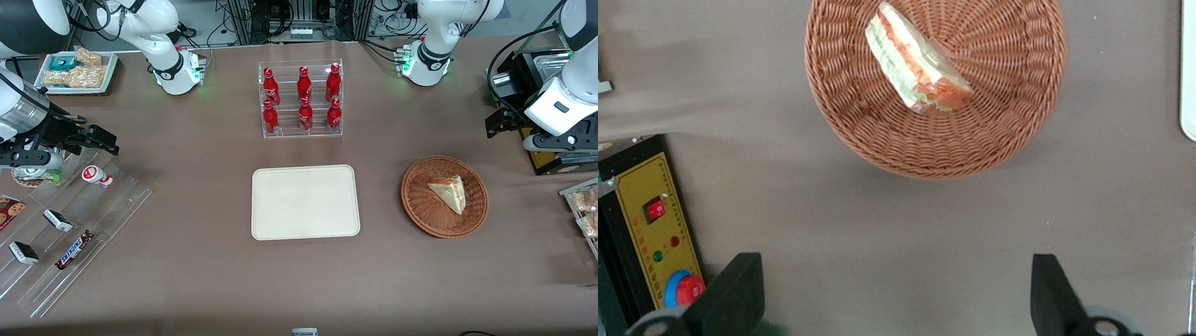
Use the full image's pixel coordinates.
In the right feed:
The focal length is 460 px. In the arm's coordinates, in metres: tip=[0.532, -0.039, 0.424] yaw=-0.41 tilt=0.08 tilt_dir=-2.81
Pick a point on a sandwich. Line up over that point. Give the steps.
Sandwich: at (914, 61)
Where the gripper would land: (939, 98)
Error right in the image ~ -0.025 m
Error up in the image ~ 0.037 m
Image right, in the arm's axes = (cos(yaw), sin(yaw)) = (cos(-0.41), sin(-0.41)) = (0.917, -0.399)
Image up, in the arm's axes = (-sin(yaw), cos(yaw)) = (0.399, 0.917)
Move = error right * image right + error up * image up = -0.025 * (0.917, -0.399) + 0.037 * (0.399, 0.917) = (-0.008, 0.044) m
Goal = tip + move = (0.532, -0.039) + (-0.008, 0.044) = (0.524, 0.005) m
Distance to move = sqrt((-0.008)**2 + 0.044**2) = 0.045 m
Lined up before the move (within 0.02 m)? 0.045 >= 0.02, so no
